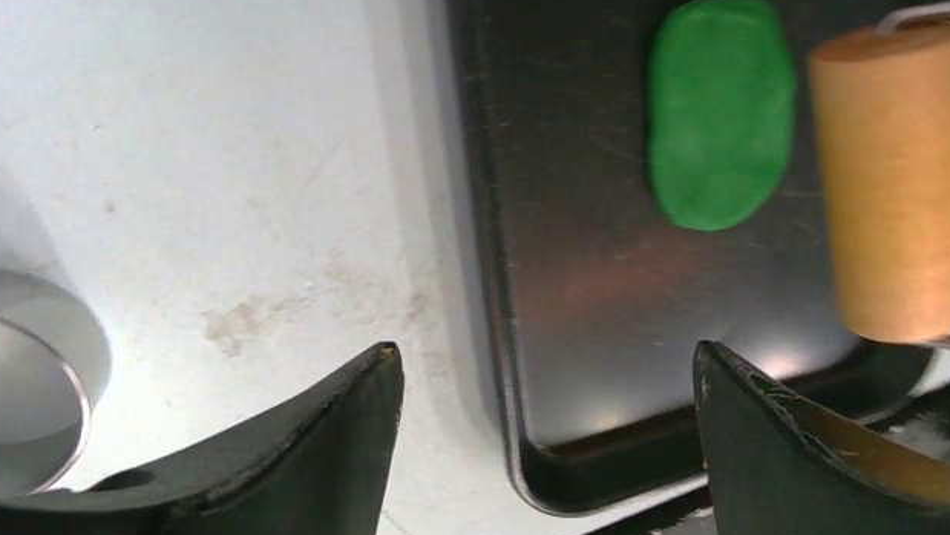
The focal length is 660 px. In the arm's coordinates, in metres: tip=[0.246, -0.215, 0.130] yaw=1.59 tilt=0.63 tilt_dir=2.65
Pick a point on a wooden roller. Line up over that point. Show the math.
Wooden roller: pixel (889, 80)
Going straight down, the gripper lands at: (442, 220)
Gap right in the image ≈ 0.105 m
Gap up in the image ≈ 0.056 m
Image right, in the arm's axes = (cos(yaw), sin(yaw)) = (cos(1.59), sin(1.59)) = (-0.019, 1.000)
Image up, in the arm's axes = (-sin(yaw), cos(yaw)) = (-1.000, -0.019)
Move = gap right × image right + gap up × image up = 0.105 × (-0.019, 1.000) + 0.056 × (-1.000, -0.019) = (-0.058, 0.104) m
New position = tip + move = (0.246, -0.215) + (-0.058, 0.104) = (0.188, -0.111) m
Length of the move = √((-0.058)² + 0.104²) = 0.119 m
Lined up before the move (within 0.02 m)? 0.119 ≥ 0.02, so no
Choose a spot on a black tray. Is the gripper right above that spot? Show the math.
Black tray: pixel (613, 287)
Going straight down, the gripper lands at: (442, 220)
Gap right in the image ≈ 0.074 m
Gap up in the image ≈ -0.038 m
Image right, in the arm's axes = (cos(yaw), sin(yaw)) = (cos(1.59), sin(1.59)) = (-0.019, 1.000)
Image up, in the arm's axes = (-sin(yaw), cos(yaw)) = (-1.000, -0.019)
Move = gap right × image right + gap up × image up = 0.074 × (-0.019, 1.000) + (-0.038) × (-1.000, -0.019) = (0.037, 0.075) m
New position = tip + move = (0.246, -0.215) + (0.037, 0.075) = (0.283, -0.140) m
Length of the move = √(0.037² + 0.075²) = 0.084 m
Lined up (within 0.02 m)? 0.084 ≥ 0.02, so no
